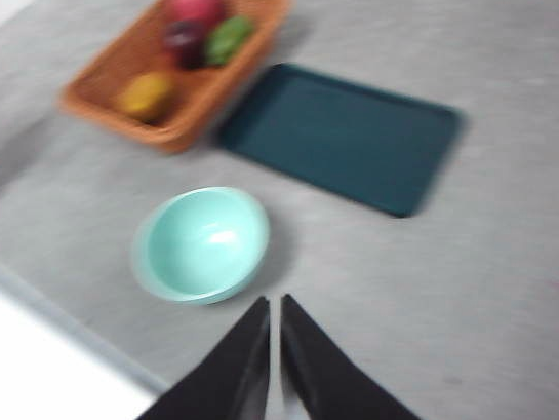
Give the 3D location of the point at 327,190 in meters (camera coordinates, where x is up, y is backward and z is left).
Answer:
(0.022, -0.512, -0.053)

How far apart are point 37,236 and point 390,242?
0.393 metres

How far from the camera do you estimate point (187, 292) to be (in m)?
0.437

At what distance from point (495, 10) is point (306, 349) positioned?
0.706 metres

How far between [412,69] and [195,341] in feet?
1.422

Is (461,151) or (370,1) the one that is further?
(370,1)

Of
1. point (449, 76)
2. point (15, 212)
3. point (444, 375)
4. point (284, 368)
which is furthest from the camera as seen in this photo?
point (449, 76)

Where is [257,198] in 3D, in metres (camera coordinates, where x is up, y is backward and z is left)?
(0.013, -0.521, 0.024)

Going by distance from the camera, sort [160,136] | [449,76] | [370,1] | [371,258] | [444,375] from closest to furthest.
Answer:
[444,375]
[371,258]
[160,136]
[449,76]
[370,1]

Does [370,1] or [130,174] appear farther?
[370,1]

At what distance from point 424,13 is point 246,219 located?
1.396 feet

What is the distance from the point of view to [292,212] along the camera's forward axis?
0.505 meters

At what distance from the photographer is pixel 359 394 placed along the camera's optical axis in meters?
0.077

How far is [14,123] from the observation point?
64.2 centimetres

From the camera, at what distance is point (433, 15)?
66.2 cm

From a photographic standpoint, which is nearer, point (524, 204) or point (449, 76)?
point (524, 204)

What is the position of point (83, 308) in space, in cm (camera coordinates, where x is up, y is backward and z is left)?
(-10.0, -47.2, 19.9)

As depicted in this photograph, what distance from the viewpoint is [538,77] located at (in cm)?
57.2

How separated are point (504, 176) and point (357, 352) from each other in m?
0.250

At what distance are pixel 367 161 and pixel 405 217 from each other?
0.082m

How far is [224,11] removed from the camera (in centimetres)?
65.9

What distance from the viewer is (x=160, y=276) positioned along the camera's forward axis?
0.441 metres

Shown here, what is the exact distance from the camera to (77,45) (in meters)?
0.729
